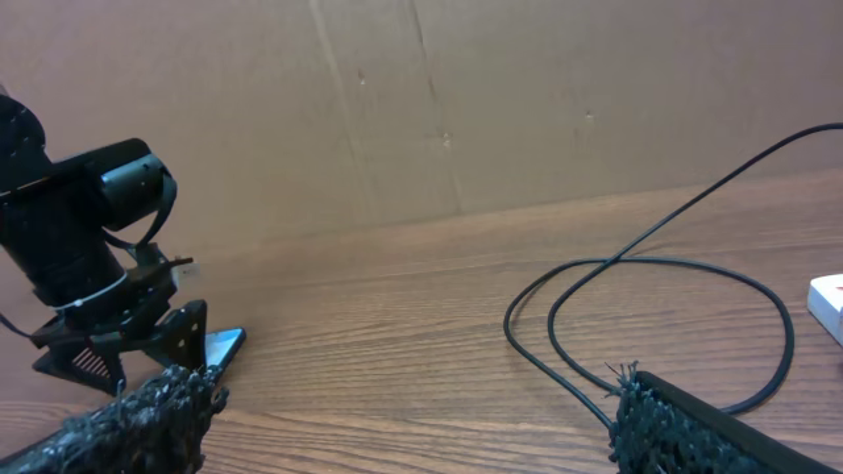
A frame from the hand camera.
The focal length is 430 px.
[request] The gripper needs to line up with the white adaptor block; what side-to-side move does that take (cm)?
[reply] Right: 28.4 cm.
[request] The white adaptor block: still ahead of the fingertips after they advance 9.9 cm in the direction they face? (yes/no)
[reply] Yes.
